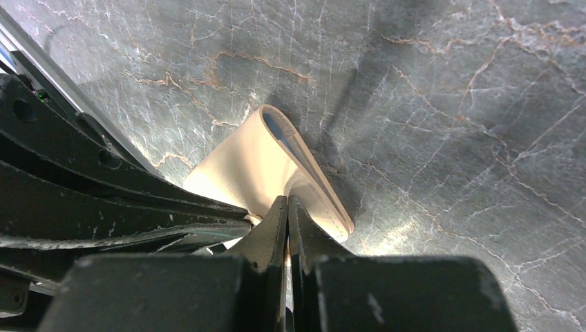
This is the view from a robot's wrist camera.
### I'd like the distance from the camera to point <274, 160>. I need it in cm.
14.3 cm

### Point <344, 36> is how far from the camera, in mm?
112 mm

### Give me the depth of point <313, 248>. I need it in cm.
8.2 cm

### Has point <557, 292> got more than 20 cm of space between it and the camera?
nope

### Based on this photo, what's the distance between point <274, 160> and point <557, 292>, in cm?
11.9 cm

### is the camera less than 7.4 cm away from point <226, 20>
nope

